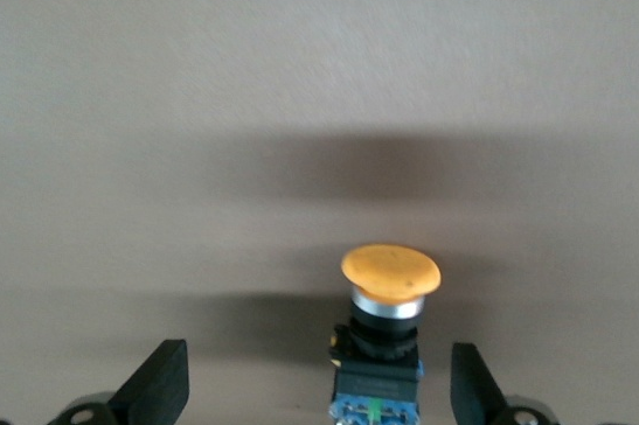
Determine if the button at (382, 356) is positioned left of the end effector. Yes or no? No.
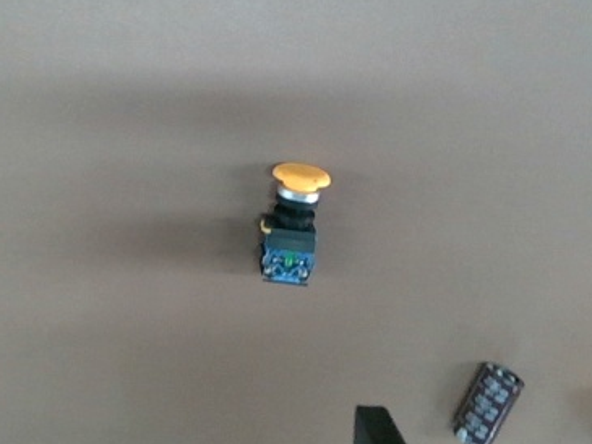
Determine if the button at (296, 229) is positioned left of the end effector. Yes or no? No.
